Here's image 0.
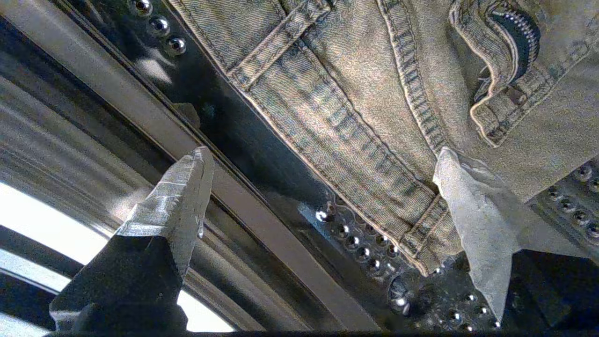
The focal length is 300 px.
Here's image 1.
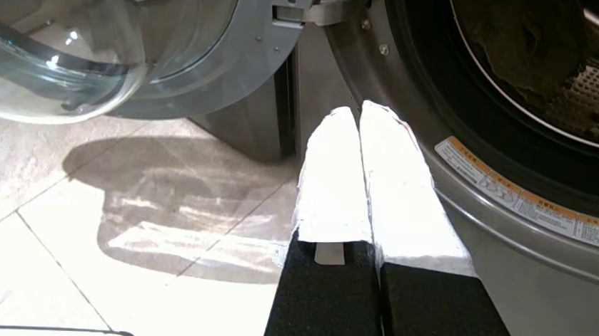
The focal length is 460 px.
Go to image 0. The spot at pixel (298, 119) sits 23.9 cm from the camera.
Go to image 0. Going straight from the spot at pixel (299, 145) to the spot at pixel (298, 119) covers 2.0 cm.
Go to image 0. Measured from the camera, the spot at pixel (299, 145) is 24.5 cm away.
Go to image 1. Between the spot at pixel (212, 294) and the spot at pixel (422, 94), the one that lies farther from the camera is the spot at pixel (212, 294).
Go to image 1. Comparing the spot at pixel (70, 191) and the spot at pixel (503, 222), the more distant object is the spot at pixel (70, 191).
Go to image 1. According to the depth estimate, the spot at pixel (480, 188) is 54.3 cm from the camera.
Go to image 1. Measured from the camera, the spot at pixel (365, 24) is 50.4 cm away.
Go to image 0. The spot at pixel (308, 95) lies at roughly 23.4 cm from the camera.
